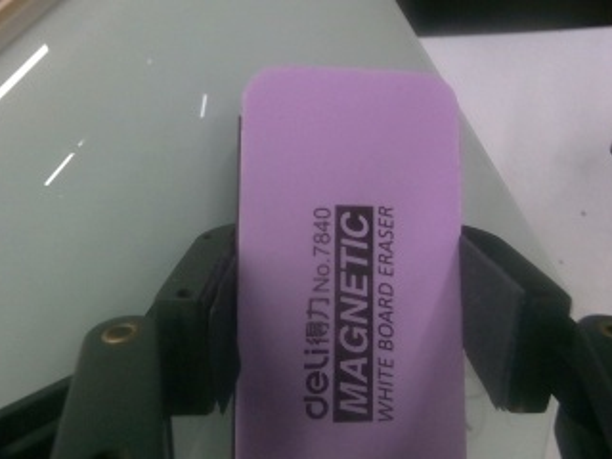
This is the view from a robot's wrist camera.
Q1. Find the distance between the purple eraser at pixel (349, 266) and the camera. (Unit: cm) Round it.
A1. 8 centimeters

Q2. Find the distance between the surface at (605, 75) and the camera. (Unit: cm) Round it.
A2. 38 centimeters

Q3. Find the distance between the surface at (578, 67) and the camera. (Unit: cm) Round it.
A3. 40 centimeters

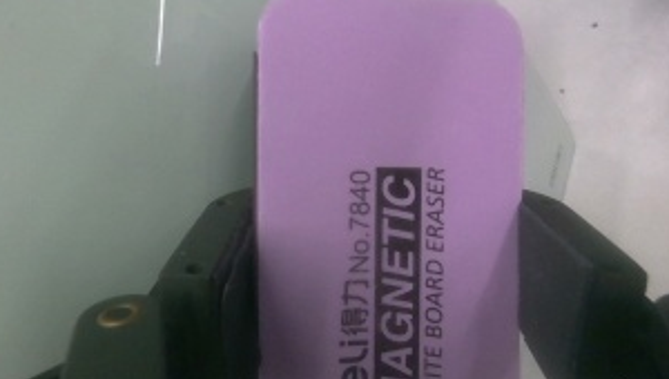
Q4. Find the distance between the eraser at pixel (386, 203) and the camera. (Unit: cm) Round it.
A4. 8 centimeters

Q5. Find the distance between the surface at (79, 246) and the camera. (Unit: cm) Round it.
A5. 10 centimeters

Q6. Find the distance between the surface at (357, 261) and the camera. (Unit: cm) Round it.
A6. 8 centimeters

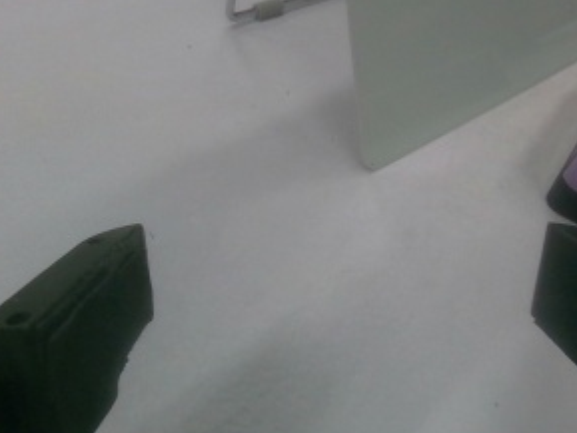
Q7. Find the distance between the surface at (328, 348) and the camera. (Unit: cm) Round it.
A7. 14 centimeters

Q8. Find the distance between the surface at (70, 26) and the camera. (Unit: cm) Round it.
A8. 26 centimeters

Q9. Find the distance between the surface at (326, 168) and the camera. (Unit: cm) Round it.
A9. 20 centimeters

